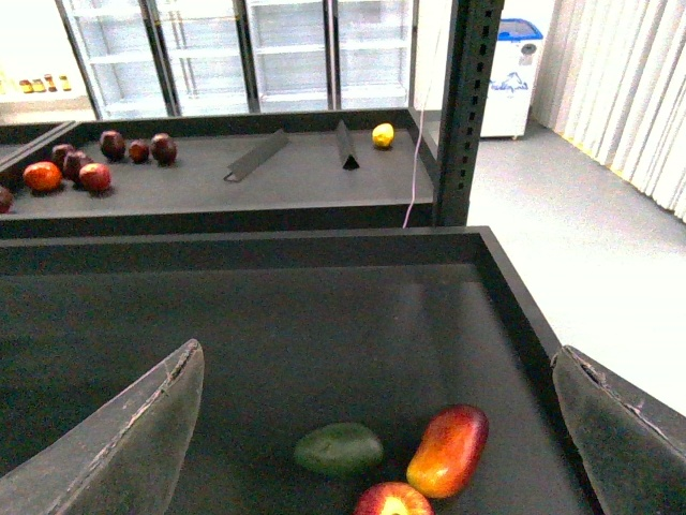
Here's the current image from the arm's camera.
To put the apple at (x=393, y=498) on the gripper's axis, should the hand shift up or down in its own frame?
Move the gripper down.
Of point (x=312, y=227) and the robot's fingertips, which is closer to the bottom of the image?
The robot's fingertips are closer to the bottom edge than point (x=312, y=227).
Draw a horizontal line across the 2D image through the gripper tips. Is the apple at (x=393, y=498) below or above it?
The apple at (x=393, y=498) appears below the gripper tips in the 2D image.
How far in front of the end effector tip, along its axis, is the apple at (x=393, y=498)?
Roughly 162 millimetres.
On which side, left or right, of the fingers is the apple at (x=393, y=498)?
Right, judging by the image.
